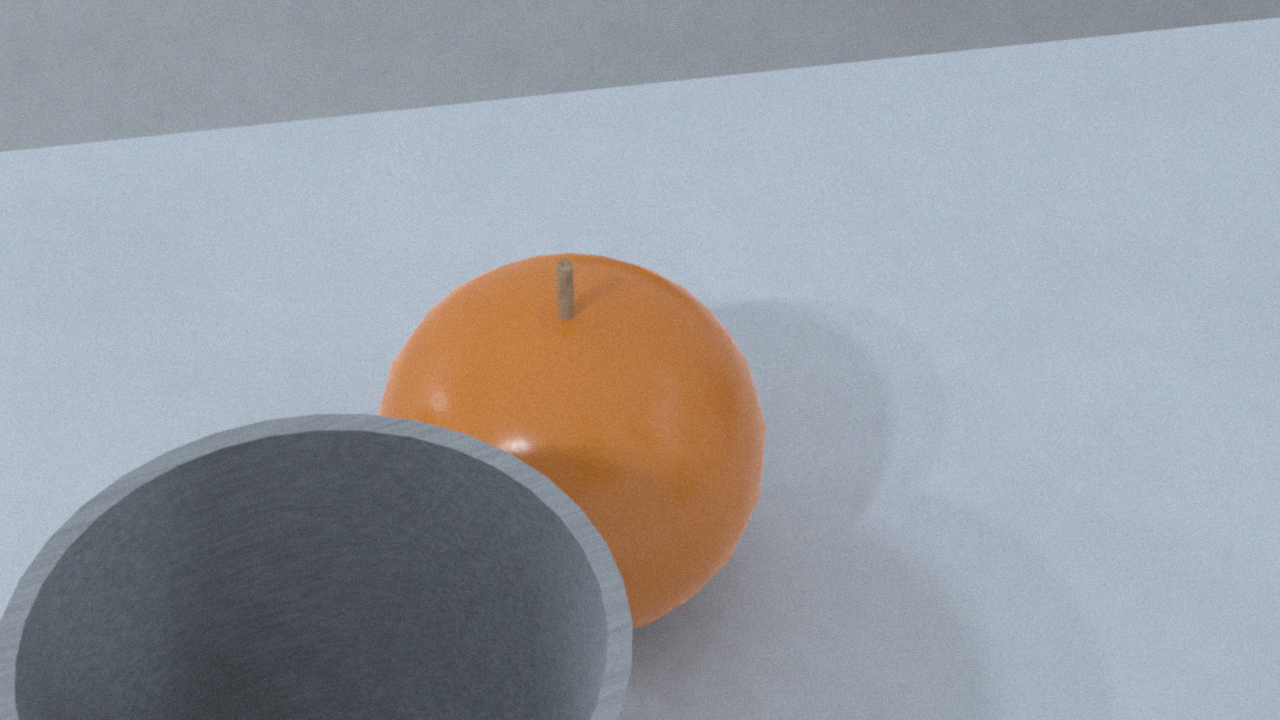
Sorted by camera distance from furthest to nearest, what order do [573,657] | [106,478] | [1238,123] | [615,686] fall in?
1. [1238,123]
2. [106,478]
3. [573,657]
4. [615,686]

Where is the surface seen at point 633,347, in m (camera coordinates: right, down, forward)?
(-0.001, -0.002, 0.375)

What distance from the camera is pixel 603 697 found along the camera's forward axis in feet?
0.958

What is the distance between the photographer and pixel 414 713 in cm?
35.2

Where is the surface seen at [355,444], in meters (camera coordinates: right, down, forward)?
(-0.037, 0.011, 0.324)

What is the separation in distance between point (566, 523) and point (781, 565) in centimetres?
11.2

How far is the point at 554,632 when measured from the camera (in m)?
0.323

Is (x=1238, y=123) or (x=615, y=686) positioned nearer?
(x=615, y=686)

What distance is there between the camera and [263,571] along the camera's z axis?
0.335 meters

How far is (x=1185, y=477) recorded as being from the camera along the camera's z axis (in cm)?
43.2

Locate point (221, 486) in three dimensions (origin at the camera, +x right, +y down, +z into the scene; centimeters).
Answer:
(-5.5, 1.6, 32.4)

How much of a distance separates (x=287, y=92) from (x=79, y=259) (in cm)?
104.4

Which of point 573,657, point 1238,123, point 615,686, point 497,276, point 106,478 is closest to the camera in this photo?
point 615,686

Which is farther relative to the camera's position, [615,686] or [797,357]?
[797,357]

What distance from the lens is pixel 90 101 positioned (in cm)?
149.6

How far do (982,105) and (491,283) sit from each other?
0.154 m

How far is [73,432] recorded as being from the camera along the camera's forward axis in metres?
0.440

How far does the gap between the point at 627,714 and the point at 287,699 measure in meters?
0.067

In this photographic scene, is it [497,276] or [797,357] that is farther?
[797,357]

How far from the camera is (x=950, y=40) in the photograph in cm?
153.6

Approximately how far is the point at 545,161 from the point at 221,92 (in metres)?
1.043

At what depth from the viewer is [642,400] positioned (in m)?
0.371

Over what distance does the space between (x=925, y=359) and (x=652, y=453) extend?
3.84 inches
